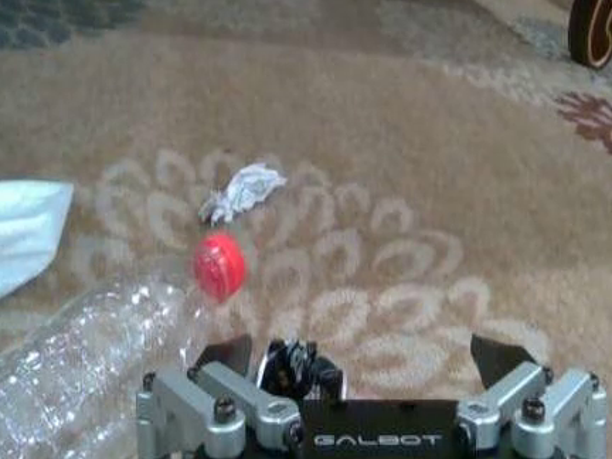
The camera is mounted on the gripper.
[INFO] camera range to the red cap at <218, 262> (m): 0.279
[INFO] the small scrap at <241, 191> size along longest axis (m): 0.069
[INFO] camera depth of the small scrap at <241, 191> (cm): 38.2
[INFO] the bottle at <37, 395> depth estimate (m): 0.213
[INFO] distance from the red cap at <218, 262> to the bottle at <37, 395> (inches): 4.1
